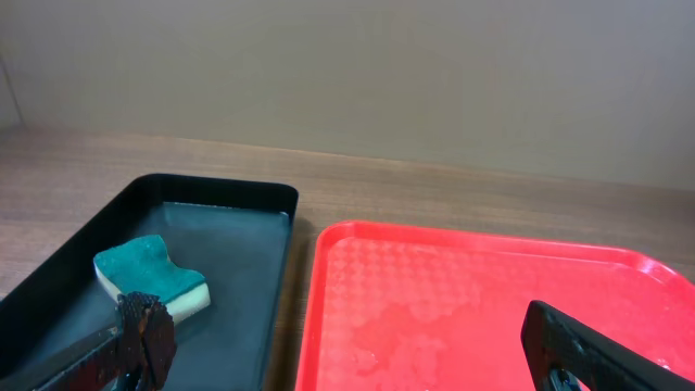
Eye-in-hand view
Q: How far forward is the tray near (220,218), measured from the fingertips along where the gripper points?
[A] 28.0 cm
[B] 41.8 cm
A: A
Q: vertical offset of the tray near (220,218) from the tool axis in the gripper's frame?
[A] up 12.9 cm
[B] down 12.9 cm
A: B
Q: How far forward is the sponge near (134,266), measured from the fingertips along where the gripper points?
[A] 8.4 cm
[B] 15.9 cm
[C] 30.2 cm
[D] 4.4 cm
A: B
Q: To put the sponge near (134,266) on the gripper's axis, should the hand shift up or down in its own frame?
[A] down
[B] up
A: A
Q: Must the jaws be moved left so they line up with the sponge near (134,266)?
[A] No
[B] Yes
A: B
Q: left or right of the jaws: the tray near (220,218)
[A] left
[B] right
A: A
